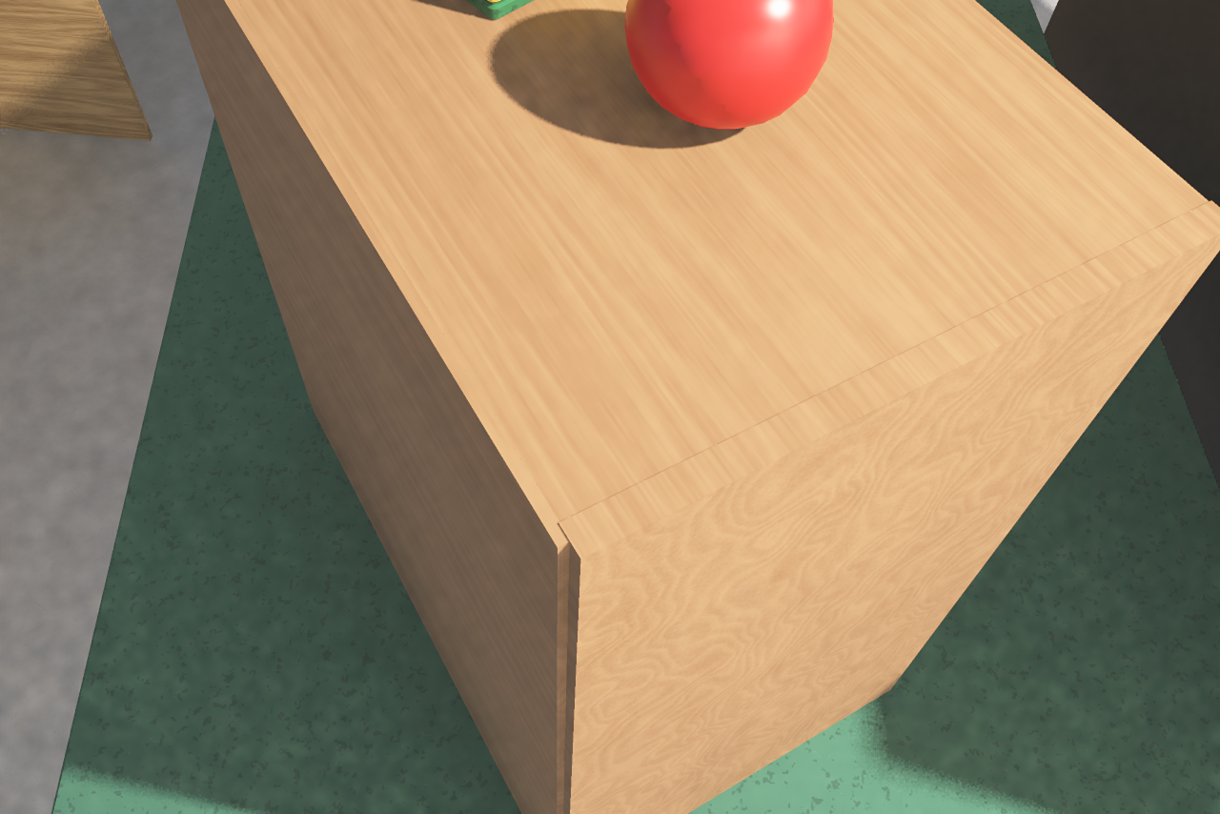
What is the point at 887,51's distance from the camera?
0.390 meters

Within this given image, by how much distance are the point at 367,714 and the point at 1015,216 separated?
51.0 cm

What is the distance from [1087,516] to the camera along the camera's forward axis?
79.1 cm

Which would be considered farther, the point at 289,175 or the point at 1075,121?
the point at 289,175

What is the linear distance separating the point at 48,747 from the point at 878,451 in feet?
5.029

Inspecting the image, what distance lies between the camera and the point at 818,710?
24.80 inches

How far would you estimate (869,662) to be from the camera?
1.968ft

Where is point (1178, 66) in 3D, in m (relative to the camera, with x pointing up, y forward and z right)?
(0.284, 0.921, 0.474)

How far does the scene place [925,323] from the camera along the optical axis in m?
0.323

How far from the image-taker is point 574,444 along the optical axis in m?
0.295

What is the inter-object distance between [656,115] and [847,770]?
471mm

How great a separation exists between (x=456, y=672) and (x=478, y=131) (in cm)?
39.6

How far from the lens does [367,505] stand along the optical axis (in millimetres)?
734

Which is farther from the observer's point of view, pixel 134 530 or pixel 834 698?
pixel 134 530

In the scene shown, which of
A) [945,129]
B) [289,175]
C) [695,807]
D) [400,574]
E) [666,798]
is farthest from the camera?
[400,574]

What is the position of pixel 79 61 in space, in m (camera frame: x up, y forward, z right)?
(0.630, 2.014, -0.967)

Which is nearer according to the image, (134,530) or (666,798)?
(666,798)

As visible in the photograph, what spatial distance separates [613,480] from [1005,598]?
0.547 metres

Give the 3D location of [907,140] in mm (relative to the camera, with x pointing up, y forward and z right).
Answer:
(88, 365, 98)

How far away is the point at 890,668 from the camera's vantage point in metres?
0.651

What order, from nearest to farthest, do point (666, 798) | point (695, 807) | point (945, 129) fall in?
point (945, 129) → point (666, 798) → point (695, 807)

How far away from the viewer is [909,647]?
630 millimetres

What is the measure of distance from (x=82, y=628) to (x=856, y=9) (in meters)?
1.562
